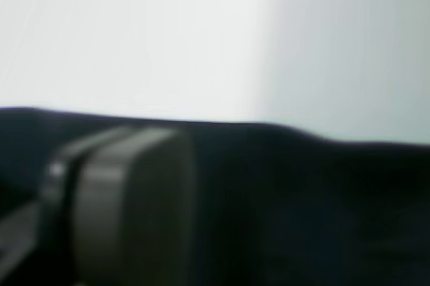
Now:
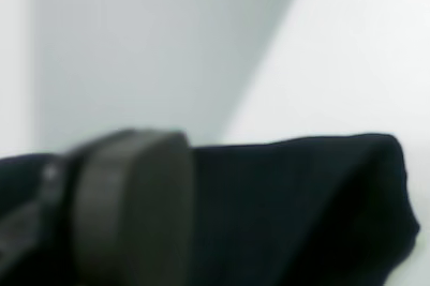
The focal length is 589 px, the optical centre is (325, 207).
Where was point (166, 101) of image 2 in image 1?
[421, 85]
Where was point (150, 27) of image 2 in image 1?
out of view
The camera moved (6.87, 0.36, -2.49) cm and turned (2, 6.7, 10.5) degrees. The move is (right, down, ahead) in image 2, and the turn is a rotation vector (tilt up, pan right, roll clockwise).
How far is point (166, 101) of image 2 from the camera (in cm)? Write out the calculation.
In image 1: (421, 85)
Lens distortion: small
Without the rotation = (421, 85) rotated by (-2, -6.7, -10.5) degrees = (330, 98)
Shift in x = 330 - 166 = 164 px
Pixels from centre = 330 - 325 = 5 px
Depth = (focal length * move right - pixels from centre * move ahead) / shift = (589 * 6.87 - 5 * (-2.49)) / 164 = (4046.43 - (-12.45)) / 164 = 4058.88 / 164 = 24.7 cm
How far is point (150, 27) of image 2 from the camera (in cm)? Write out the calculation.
In image 1: out of view, so can't triangulate
Depth by eye ~ 25.2 cm
